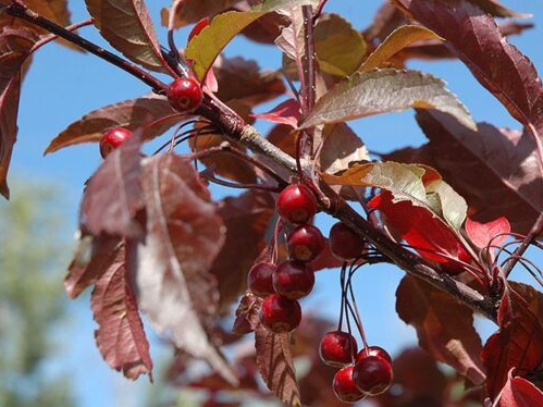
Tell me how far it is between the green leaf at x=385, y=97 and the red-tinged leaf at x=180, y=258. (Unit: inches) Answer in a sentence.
The vector from the green leaf at x=385, y=97 to the red-tinged leaf at x=180, y=258 has a length of 3.3 in.
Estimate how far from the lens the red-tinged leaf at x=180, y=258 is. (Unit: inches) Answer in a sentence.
In camera coordinates, the red-tinged leaf at x=180, y=258 has a depth of 11.7 in.
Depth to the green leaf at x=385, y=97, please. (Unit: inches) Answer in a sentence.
From the viewpoint of this photo, the green leaf at x=385, y=97 is 13.5 in away.
